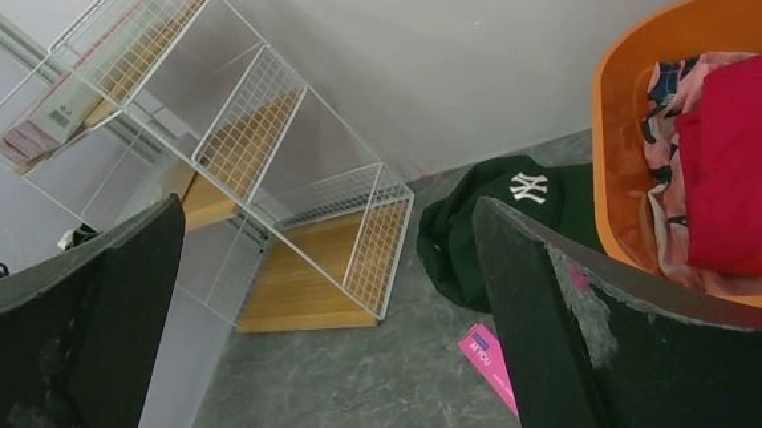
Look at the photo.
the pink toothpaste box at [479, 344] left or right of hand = right
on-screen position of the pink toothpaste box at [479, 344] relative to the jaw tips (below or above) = below
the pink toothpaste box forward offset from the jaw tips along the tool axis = 90 millimeters
